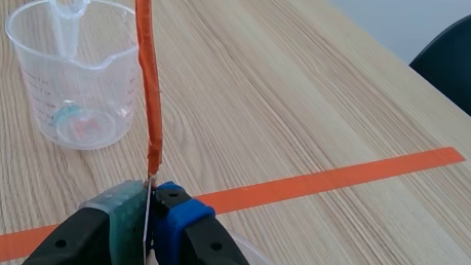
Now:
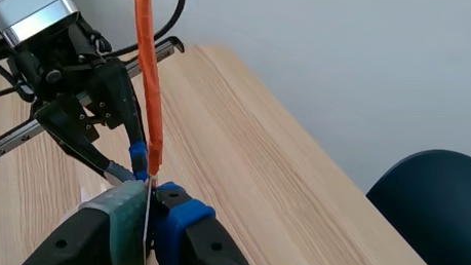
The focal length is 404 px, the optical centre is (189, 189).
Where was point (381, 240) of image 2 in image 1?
[432, 107]
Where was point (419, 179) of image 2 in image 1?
out of view
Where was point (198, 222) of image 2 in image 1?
on the gripper
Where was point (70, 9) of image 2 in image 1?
out of view
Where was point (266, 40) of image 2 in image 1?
out of view
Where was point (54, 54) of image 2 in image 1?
out of view
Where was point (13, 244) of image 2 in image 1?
out of view
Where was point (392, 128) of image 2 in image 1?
[413, 38]
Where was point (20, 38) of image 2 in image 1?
out of view
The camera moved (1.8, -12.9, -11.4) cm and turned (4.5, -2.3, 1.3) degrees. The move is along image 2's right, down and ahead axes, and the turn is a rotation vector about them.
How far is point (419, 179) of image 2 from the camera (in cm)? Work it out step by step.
Same point in image 1: out of view, so can't triangulate
Estimated depth ≈ 58.9 cm
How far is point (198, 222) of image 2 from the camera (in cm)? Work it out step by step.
Same point in image 1: it moves with the camera, so can't triangulate
Estimated depth ≈ 10.0 cm
